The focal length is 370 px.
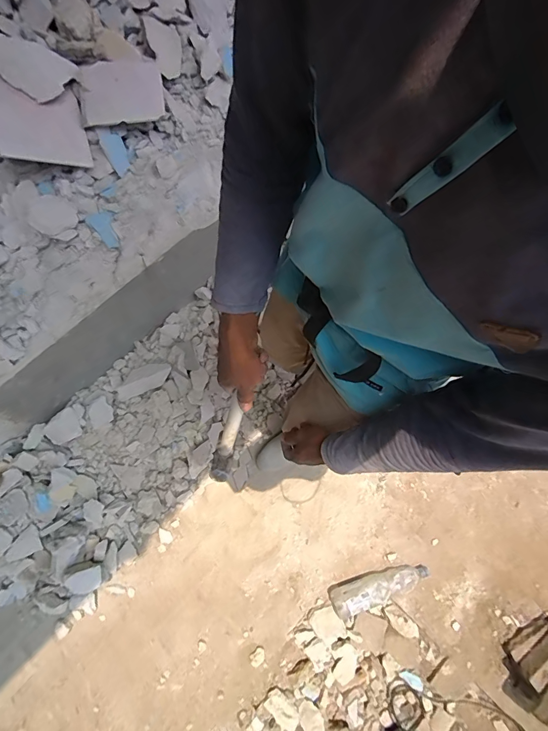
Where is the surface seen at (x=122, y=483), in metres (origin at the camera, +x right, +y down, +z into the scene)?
(-0.547, 0.424, 1.337)

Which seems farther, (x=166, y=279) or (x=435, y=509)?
(x=435, y=509)

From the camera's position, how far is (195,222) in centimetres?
113.8

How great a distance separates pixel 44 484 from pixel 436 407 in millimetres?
1316

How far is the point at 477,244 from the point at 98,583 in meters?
1.488

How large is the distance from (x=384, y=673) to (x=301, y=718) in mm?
317

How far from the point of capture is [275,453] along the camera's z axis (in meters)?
1.408

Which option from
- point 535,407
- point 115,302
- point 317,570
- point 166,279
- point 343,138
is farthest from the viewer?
point 317,570

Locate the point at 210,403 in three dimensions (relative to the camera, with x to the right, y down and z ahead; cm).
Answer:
(-23.0, 13.9, 134.7)

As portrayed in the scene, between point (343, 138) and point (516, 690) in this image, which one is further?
point (516, 690)

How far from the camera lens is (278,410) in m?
1.453

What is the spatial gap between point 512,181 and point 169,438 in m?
1.321

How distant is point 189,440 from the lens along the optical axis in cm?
136.6

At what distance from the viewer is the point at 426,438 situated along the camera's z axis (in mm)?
421

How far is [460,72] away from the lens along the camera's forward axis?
16.2 cm

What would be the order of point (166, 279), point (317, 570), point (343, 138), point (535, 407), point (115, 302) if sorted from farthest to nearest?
point (317, 570)
point (166, 279)
point (115, 302)
point (535, 407)
point (343, 138)

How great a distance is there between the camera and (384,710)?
1267 mm

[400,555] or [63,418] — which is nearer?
[63,418]

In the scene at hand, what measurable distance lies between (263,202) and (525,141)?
0.294 meters

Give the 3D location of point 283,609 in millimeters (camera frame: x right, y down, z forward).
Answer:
(35, 878, 1333)

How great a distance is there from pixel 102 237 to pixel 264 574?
1.212 m

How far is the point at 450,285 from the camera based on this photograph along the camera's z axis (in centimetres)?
24.2

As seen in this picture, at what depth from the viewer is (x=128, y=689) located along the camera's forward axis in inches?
50.61
